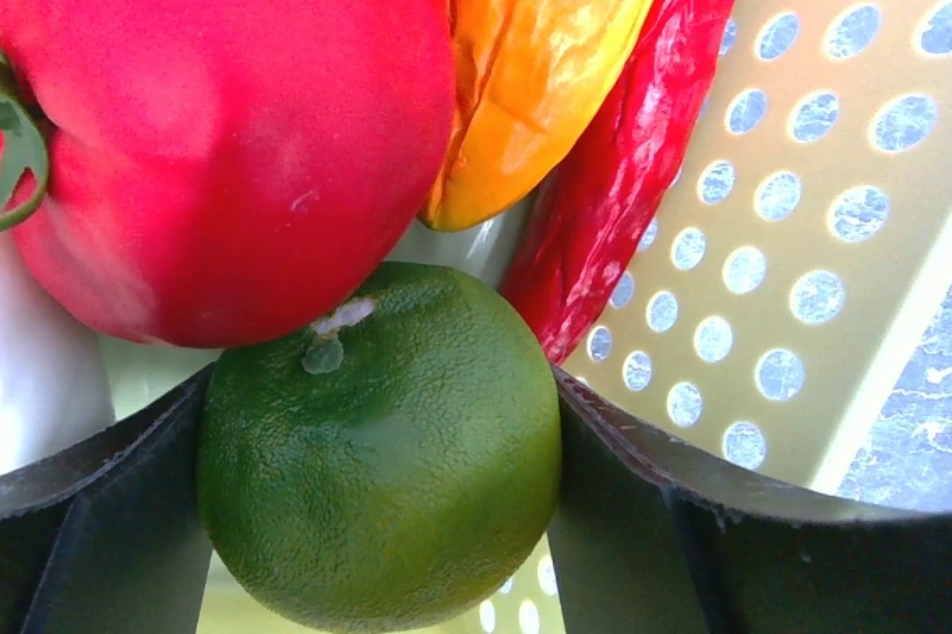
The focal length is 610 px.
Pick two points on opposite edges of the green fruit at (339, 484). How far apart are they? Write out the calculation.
Real span: about 6.4 cm
Endpoints: (218, 552), (549, 367)
Apparent span = sqrt((549 - 218)^2 + (552 - 367)^2) = 379 px
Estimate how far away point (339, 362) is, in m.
0.098
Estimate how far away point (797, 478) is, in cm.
9.9
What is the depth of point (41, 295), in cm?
9.1
